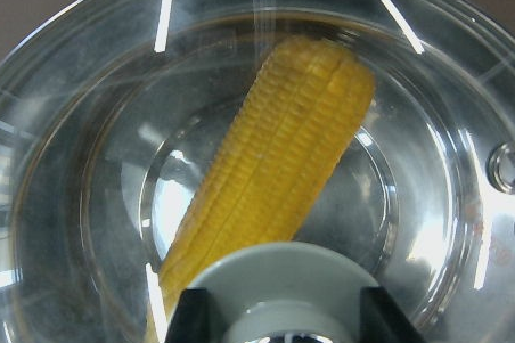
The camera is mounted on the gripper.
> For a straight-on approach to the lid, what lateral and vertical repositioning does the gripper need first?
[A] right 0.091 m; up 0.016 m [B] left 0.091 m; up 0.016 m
A
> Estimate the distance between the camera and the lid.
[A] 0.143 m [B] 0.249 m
B
